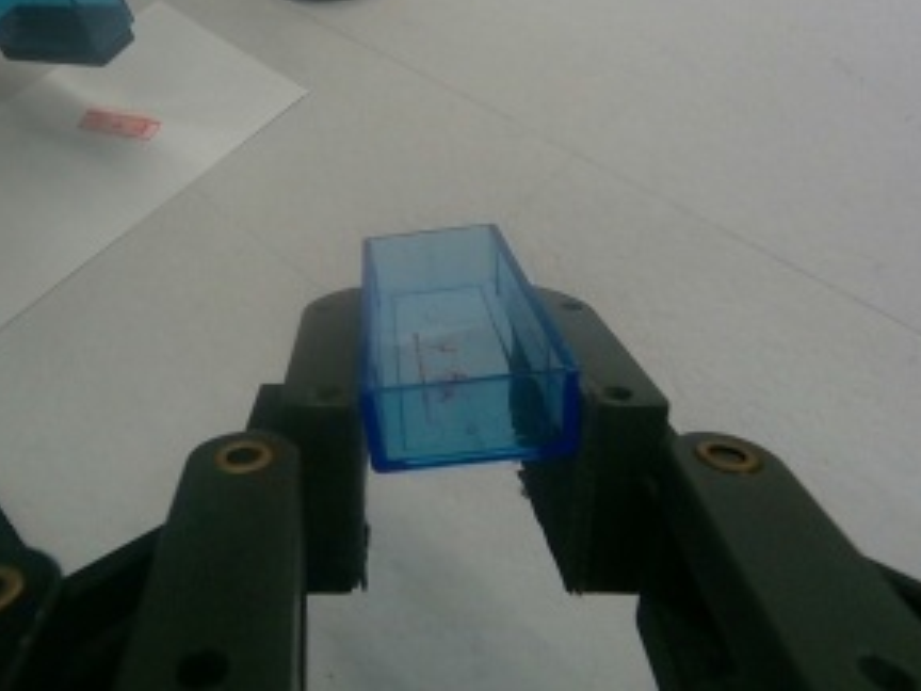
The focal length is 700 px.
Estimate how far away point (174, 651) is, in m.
0.048
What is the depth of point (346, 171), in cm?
24.1
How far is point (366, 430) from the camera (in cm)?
7.9
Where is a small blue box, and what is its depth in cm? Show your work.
Position in the image: (468, 363)
Endpoints: (364, 353), (558, 338)
Size in pixels = sqrt((558 - 364)^2 + (353 - 338)^2) = 195 px
Real size: about 2.4 cm
Depth = focal length * real size / size in pixels = 700 * 2.4 / 195 = 8.6 cm
